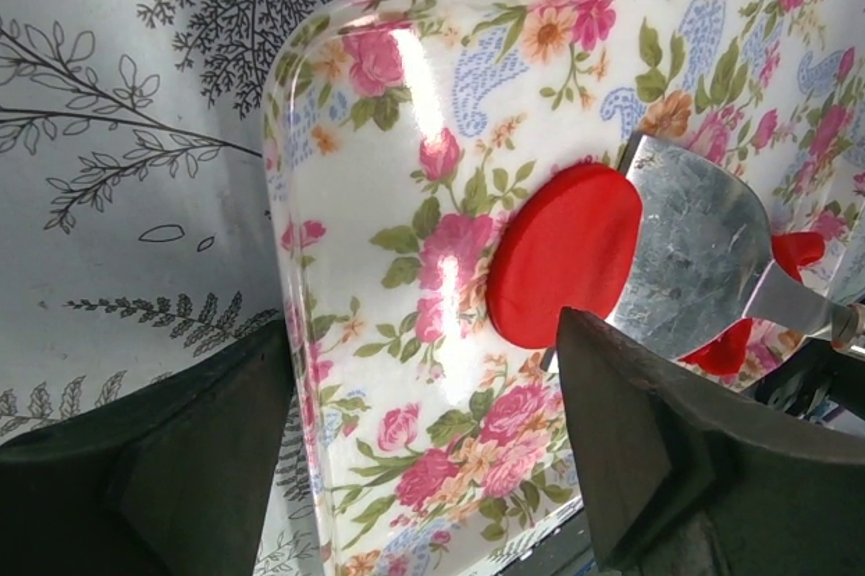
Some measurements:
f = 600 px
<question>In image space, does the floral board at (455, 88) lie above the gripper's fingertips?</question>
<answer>Yep.</answer>
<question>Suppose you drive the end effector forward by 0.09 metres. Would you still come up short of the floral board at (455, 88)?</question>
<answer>Nope.</answer>
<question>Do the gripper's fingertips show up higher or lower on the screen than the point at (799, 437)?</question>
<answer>Higher.</answer>
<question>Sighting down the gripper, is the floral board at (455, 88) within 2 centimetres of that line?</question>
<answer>Nope.</answer>
